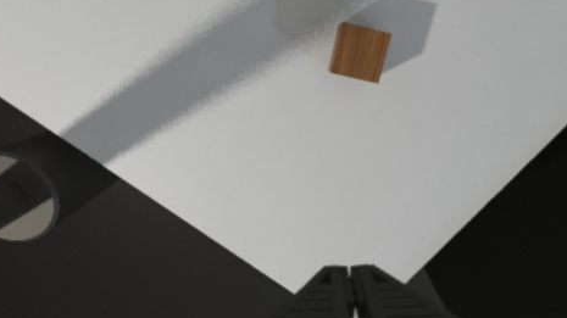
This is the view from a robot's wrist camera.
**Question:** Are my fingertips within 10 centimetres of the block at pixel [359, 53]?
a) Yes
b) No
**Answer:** b)

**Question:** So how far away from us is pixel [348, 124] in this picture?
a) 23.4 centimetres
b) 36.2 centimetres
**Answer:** b)

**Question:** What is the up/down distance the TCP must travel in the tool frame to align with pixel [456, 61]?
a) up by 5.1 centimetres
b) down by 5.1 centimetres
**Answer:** a)

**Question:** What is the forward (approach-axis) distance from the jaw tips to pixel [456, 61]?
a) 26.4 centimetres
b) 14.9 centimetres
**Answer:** a)

